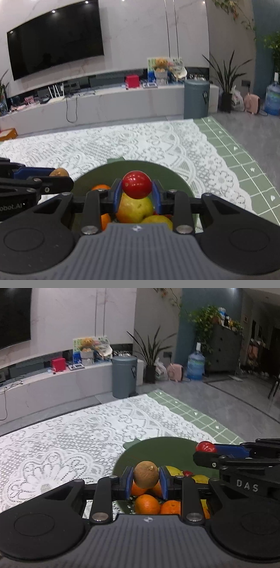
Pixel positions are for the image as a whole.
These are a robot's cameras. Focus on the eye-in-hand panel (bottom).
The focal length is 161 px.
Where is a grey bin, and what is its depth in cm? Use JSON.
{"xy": [124, 376], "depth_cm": 144.2}
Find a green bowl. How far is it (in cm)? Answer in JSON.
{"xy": [158, 447], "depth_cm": 30.4}
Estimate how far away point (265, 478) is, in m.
0.09
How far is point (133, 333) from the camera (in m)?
1.70
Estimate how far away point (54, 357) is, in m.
1.35
